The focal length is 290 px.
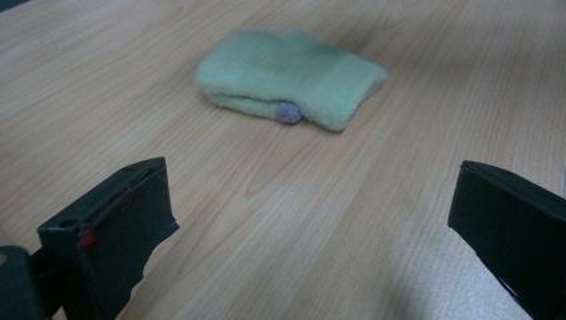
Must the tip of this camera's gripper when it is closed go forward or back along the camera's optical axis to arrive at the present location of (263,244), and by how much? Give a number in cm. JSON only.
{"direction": "forward", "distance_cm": 1.8}

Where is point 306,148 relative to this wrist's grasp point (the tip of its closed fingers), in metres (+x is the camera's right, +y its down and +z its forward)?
(0.004, -0.014, 0.052)

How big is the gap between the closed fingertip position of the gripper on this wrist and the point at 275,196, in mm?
38

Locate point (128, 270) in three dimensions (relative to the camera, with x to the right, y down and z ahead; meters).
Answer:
(-0.037, 0.027, 0.069)

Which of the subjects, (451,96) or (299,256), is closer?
(299,256)

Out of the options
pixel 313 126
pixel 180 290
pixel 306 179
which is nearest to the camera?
pixel 180 290

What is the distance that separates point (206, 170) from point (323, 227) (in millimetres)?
74

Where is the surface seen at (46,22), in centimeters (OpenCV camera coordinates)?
(-28.3, -16.6, 34.4)

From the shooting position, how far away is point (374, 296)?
11.2cm

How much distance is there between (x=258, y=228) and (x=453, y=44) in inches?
7.86

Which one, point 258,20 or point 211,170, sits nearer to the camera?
point 211,170

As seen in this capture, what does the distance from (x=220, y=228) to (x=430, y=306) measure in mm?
93

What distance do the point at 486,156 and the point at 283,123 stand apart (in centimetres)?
11.2

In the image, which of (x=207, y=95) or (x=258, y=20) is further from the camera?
(x=258, y=20)

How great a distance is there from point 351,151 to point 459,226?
78mm

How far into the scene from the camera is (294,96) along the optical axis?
17.2 centimetres

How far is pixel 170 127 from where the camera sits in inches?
7.54

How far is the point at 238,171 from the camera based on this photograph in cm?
16.1

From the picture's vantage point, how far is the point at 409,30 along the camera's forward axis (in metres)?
0.24

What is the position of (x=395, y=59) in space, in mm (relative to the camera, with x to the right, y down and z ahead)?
(83, -74, 213)

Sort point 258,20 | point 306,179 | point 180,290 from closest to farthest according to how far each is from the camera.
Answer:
point 180,290, point 306,179, point 258,20

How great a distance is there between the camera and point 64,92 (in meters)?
0.23

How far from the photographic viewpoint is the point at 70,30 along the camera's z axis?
1.047ft

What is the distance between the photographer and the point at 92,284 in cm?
5.9

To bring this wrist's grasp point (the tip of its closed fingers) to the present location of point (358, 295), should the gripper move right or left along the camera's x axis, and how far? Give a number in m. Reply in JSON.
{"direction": "right", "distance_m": 0.020}

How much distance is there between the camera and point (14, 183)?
0.573ft

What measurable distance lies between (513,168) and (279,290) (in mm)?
128
